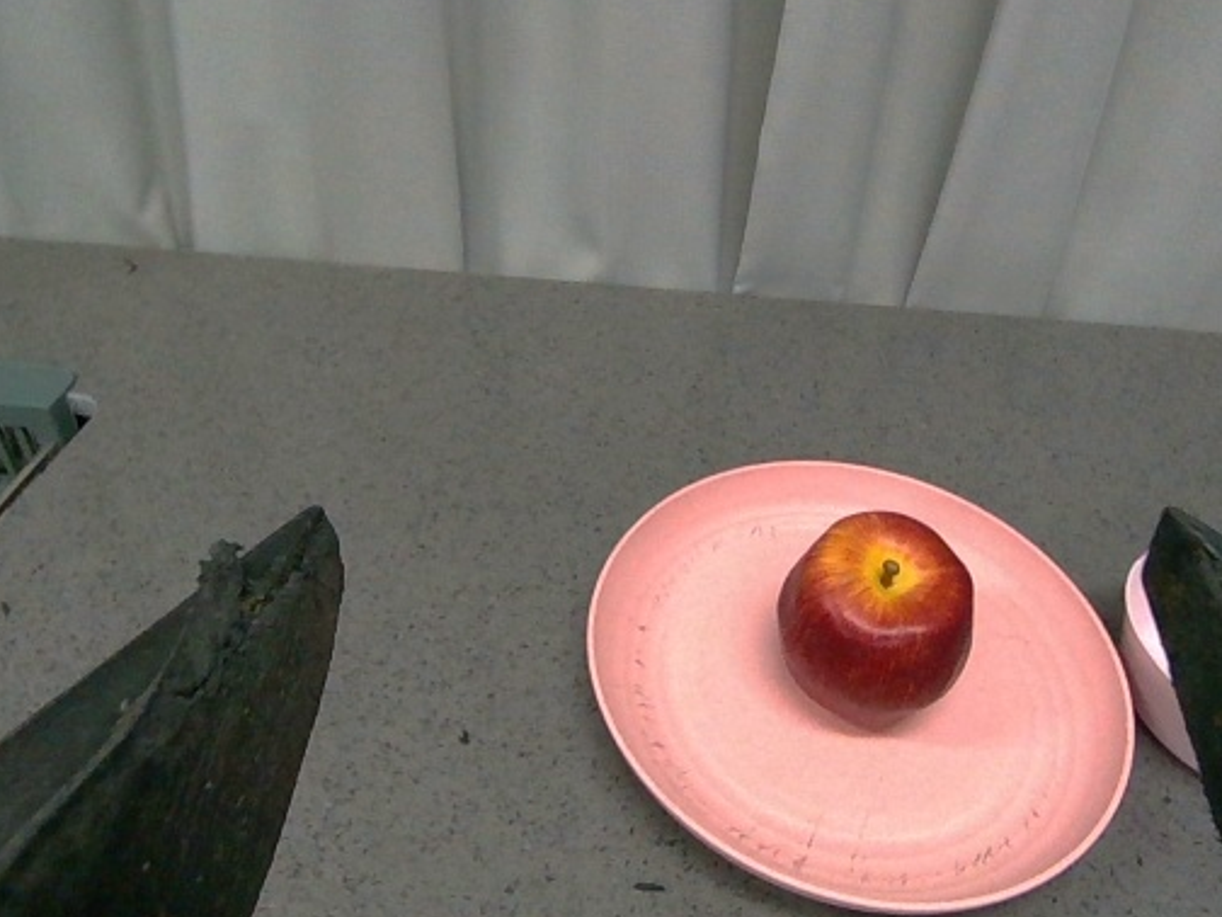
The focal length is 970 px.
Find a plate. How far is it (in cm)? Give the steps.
Position in the image: (961, 809)
Edge pixels: (597, 588), (1124, 786)
Apparent size = √((1124 - 597)² + (786 - 588)²) = 563 px
Actual size ≈ 22.4 cm
Distance = focal length × actual size / apparent size = 970 × 22.4 / 563 = 38.6 cm
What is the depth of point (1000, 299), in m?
0.71
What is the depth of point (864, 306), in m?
0.71
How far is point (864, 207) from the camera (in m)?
0.68
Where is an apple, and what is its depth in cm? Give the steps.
Position in the image: (878, 593)
Edge pixels: (804, 691), (948, 547)
Apparent size = √((948 - 804)² + (691 - 547)²) = 204 px
Actual size ≈ 8.2 cm
Distance = focal length × actual size / apparent size = 970 × 8.2 / 204 = 39.0 cm
